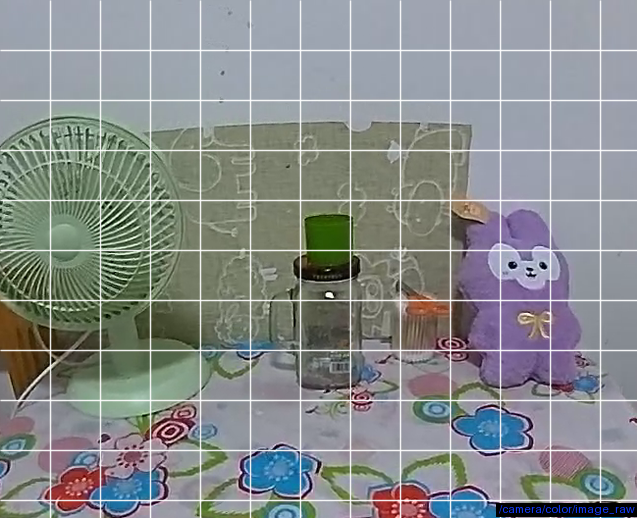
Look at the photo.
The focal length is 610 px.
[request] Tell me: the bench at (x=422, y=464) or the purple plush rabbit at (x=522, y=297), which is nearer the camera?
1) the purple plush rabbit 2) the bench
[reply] 2) the bench
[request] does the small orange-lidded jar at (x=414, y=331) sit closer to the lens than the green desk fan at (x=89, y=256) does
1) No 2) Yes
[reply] 1) No
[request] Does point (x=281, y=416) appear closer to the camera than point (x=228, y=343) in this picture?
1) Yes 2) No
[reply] 1) Yes
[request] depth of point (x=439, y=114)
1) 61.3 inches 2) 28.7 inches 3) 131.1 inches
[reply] 2) 28.7 inches
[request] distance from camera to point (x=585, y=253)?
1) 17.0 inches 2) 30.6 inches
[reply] 2) 30.6 inches
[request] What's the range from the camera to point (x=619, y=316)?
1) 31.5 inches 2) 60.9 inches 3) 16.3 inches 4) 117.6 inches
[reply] 1) 31.5 inches
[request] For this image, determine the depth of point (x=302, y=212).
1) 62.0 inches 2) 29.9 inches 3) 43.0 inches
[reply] 2) 29.9 inches
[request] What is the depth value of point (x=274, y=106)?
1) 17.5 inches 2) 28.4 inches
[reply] 2) 28.4 inches
